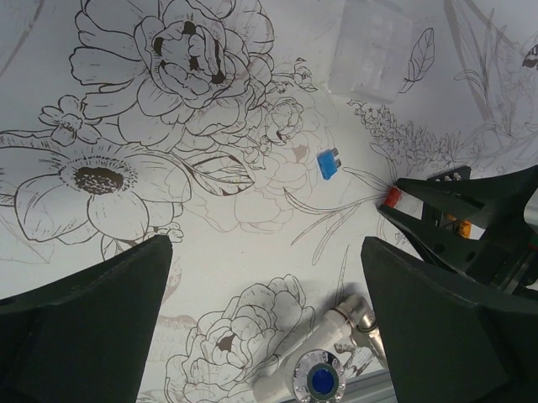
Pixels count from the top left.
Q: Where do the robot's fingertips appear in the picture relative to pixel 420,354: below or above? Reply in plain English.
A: In the picture, the robot's fingertips are above pixel 420,354.
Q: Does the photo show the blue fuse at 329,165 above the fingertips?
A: Yes.
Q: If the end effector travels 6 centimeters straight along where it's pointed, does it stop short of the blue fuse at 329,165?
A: Yes.
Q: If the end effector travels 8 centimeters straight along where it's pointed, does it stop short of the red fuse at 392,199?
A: Yes.
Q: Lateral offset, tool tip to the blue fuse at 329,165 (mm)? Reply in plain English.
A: Measured left/right from the fingertips, the blue fuse at 329,165 sits 52 millimeters to the right.
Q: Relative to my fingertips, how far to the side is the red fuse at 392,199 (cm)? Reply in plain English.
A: The lateral offset of the red fuse at 392,199 from the gripper fingertips is 11.8 centimeters to the right.
